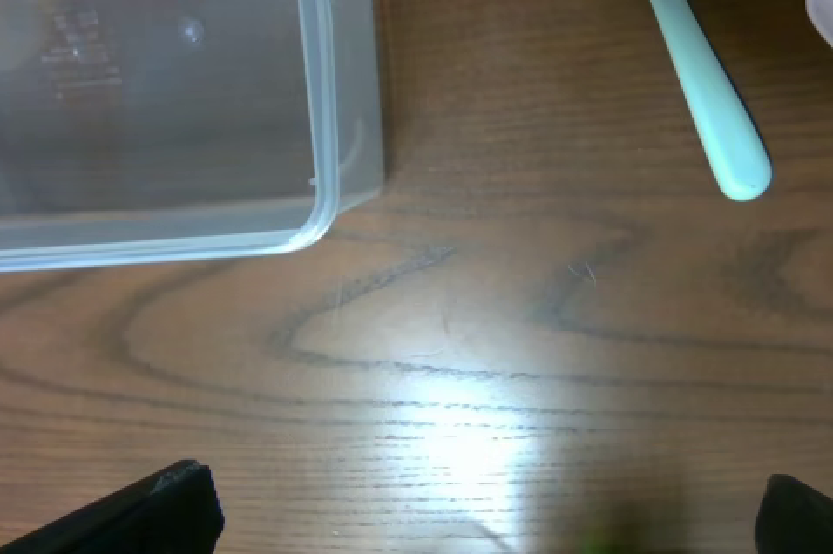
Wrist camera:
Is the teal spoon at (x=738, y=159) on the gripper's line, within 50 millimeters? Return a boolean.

False

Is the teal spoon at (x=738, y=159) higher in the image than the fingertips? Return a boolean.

True

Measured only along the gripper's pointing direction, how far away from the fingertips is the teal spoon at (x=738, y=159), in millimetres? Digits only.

169

